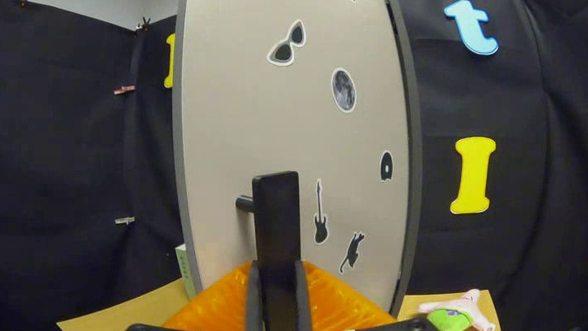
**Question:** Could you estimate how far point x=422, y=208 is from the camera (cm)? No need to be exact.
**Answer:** about 85 centimetres

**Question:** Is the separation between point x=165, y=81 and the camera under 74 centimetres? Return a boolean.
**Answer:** false

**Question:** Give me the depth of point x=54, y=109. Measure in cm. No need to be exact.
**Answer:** about 72 centimetres

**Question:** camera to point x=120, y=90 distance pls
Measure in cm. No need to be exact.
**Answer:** about 104 centimetres

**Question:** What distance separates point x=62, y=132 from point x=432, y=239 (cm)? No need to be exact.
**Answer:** about 148 centimetres

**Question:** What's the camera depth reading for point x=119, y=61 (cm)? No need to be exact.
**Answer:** about 101 centimetres

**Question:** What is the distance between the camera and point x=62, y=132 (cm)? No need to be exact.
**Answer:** about 77 centimetres

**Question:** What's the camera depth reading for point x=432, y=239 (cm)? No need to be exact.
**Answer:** about 85 centimetres

